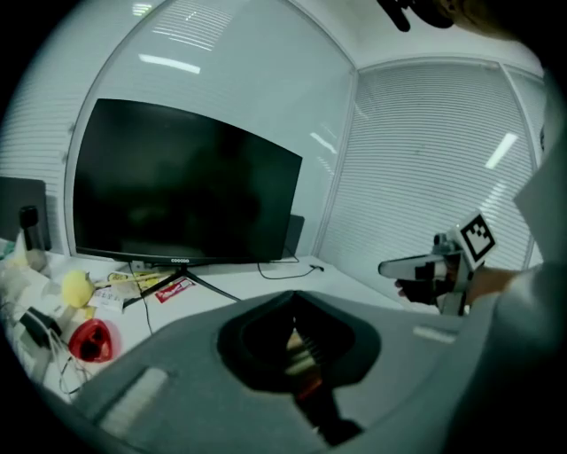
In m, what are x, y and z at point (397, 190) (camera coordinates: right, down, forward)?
(0.534, -0.175, 0.528)

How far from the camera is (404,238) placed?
0.498 meters

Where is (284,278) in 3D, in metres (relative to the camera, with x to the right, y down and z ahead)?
(-0.008, 0.211, 0.514)

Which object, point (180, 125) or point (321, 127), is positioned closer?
point (180, 125)

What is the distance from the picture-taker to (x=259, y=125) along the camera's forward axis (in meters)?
0.433

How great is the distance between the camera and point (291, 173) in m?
0.391

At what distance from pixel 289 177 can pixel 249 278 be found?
369 millimetres

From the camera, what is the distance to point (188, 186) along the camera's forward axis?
0.798 feet

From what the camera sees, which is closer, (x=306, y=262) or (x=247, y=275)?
(x=247, y=275)

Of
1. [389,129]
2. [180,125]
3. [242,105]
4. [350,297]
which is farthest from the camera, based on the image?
[389,129]

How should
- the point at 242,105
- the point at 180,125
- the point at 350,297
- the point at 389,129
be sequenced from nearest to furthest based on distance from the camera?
1. the point at 180,125
2. the point at 242,105
3. the point at 350,297
4. the point at 389,129

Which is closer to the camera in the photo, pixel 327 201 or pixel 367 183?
pixel 367 183

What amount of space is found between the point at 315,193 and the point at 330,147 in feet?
0.975

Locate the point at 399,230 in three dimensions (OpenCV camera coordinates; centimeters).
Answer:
(52.5, 1.8, 51.9)

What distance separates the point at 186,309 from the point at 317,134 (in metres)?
0.873

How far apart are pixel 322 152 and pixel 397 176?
0.413 m

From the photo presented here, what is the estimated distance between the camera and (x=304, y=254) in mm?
832

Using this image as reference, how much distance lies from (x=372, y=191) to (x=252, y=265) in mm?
696

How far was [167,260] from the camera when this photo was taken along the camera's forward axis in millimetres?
243

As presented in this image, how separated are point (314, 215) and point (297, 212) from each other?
14.2cm

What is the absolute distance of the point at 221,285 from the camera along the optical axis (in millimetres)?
375

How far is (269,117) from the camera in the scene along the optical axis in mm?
444

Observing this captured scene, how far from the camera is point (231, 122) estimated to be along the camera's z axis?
37.5cm
